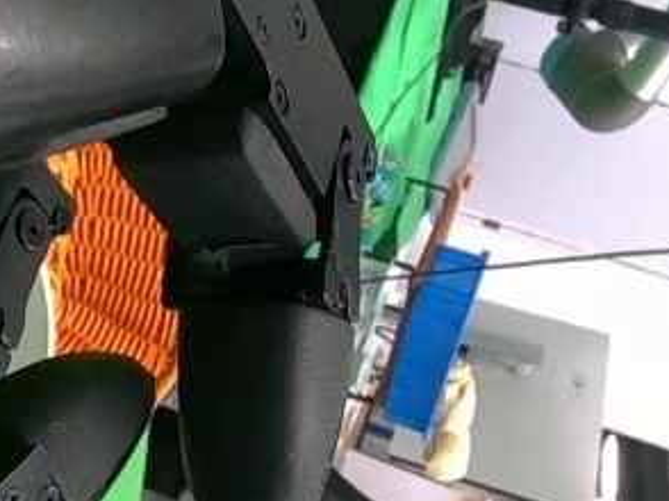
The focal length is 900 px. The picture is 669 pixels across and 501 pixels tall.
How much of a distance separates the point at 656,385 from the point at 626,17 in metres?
1.777

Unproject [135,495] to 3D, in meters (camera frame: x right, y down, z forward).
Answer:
(-0.192, 0.236, 0.828)

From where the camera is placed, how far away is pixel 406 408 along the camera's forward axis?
1236mm

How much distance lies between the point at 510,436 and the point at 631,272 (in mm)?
852

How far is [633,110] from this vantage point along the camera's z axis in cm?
157.1

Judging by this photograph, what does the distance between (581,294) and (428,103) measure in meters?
1.206

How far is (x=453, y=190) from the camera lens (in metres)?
1.469

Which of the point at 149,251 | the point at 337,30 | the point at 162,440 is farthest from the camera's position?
the point at 162,440

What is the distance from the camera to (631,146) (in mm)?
2156

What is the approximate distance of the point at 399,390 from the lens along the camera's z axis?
4.042ft

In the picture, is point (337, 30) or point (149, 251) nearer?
point (149, 251)

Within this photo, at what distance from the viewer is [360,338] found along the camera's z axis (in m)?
1.186

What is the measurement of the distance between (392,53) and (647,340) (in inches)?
64.33

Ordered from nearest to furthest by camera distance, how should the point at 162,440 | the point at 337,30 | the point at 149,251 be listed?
the point at 149,251, the point at 337,30, the point at 162,440

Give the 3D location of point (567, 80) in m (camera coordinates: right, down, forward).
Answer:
(0.405, -0.294, 1.638)

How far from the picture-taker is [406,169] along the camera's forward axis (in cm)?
131.2

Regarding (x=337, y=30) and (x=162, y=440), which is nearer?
(x=337, y=30)

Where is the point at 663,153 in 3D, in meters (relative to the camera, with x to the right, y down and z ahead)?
(0.753, -0.218, 2.153)

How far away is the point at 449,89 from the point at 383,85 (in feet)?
1.804

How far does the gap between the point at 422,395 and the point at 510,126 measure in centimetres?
110.6

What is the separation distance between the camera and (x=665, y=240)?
223.0cm

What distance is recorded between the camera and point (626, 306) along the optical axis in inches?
91.35
